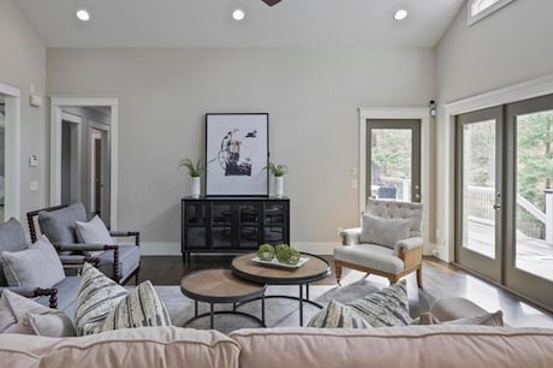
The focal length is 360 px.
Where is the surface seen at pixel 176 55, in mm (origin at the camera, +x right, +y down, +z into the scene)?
(-1461, -1860, 5019)

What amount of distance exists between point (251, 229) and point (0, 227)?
2.94m

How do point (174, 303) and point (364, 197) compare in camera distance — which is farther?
point (364, 197)

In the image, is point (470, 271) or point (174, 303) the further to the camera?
point (470, 271)

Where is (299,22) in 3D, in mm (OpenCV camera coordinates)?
(302, -2176, 4782)

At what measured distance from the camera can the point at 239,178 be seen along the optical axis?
16.9 ft

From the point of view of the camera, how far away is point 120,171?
5055mm

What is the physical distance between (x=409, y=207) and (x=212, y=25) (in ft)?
11.1

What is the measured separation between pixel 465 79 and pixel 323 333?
15.1 ft

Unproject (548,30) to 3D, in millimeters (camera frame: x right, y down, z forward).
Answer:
(2450, -1404, 3473)

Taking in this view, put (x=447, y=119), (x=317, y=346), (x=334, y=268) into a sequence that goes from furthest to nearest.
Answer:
(x=447, y=119) > (x=334, y=268) > (x=317, y=346)

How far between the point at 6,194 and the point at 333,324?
471cm

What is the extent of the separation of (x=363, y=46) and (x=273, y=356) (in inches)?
199

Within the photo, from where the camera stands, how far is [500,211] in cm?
427

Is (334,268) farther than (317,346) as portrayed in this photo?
Yes

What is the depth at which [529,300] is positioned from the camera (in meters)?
3.94

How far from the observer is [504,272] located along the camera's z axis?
14.1ft

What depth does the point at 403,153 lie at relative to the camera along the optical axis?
18.1ft

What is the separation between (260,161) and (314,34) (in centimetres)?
192

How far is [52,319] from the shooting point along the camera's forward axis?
119cm

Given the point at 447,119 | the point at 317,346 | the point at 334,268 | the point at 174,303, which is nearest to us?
the point at 317,346

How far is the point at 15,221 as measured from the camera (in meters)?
2.63

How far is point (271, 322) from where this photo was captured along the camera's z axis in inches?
121
